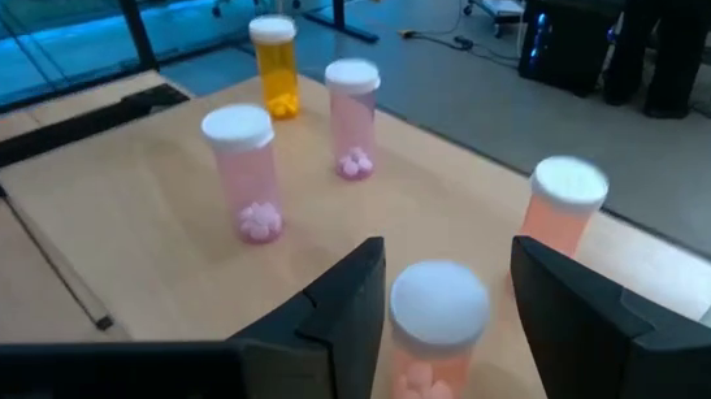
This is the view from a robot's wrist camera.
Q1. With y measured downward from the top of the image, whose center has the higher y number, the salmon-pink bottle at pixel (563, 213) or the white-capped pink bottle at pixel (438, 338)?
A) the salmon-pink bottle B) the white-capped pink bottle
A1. B

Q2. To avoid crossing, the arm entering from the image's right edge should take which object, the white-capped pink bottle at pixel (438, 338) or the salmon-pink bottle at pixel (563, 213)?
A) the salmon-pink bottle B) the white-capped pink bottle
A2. A

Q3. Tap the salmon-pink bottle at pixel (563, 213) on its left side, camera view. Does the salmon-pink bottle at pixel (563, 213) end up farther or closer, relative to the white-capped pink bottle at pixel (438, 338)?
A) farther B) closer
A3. A

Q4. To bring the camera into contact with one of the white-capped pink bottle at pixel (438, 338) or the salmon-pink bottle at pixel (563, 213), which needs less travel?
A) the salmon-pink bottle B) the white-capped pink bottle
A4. B

